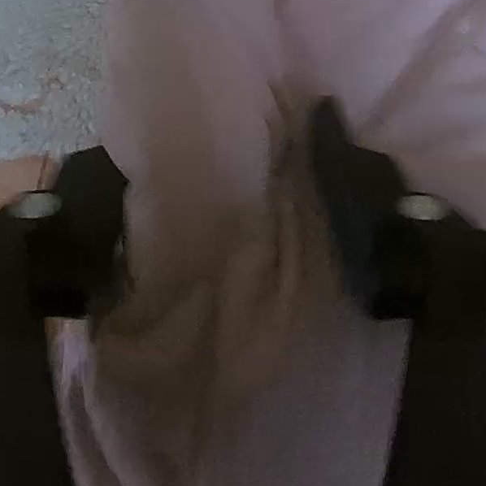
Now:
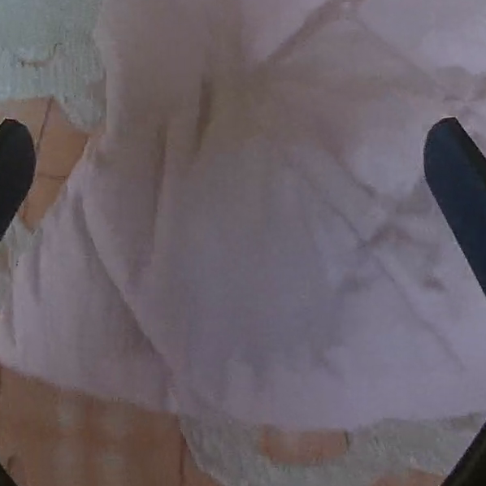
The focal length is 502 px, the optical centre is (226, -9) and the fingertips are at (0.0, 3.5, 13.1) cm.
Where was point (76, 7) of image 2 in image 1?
[77, 26]
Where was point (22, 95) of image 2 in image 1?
[6, 153]
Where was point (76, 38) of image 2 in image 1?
[77, 70]
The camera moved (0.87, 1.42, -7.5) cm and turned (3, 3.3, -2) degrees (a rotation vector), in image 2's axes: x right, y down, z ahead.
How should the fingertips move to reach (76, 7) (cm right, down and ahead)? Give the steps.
Match in image 1: (77, 26)
Lens distortion: small
Corrected for the turn = (77, 26) rotated by (-3, -3.3, 2) degrees = (43, 48)
Parallax in y = 48 - 7 = 41 px
Pixels from centre = 48 - (-9) = 57 px
Depth = (focal length * move down - pixels from centre * move ahead) / parallax = (502 * 1.42 - 57 * (-7.5)) / 41 = (712.84 - (-427.5)) / 41 = 1140.34 / 41 = 27.8 cm
Right of the camera ≈ -8.6 cm
Down from the camera ≈ 0.9 cm
Offset = (right, down, depth) - fingertips = (-8.6, 0.9, 27.8) - (0.0, 3.5, 13.1) = (-8.6, -2.6, 14.7) cm
Would the fingertips close on that exact spot? no
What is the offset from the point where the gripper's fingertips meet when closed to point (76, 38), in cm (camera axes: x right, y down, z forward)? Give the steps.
Match in image 1: (77, 70)
Lens distortion: small
Corrected for the turn = (77, 70) rotated by (-3, -3.3, 2) degrees = (40, 93)
Parallax in y = 93 - 38 = 55 px
Pixels from centre = 93 - (-9) = 102 px
Depth = (focal length * move down - pixels from centre * move ahead) / parallax = (502 * 1.42 - 102 * (-7.5)) / 55 = (712.84 - (-765)) / 55 = 1477.84 / 55 = 26.9 cm
Right of the camera ≈ -8.3 cm
Down from the camera ≈ 2.6 cm
Offset = (right, down, depth) - fingertips = (-8.3, 2.6, 26.9) - (0.0, 3.5, 13.1) = (-8.3, -0.9, 13.8) cm
Would the fingertips close on that exact spot? no
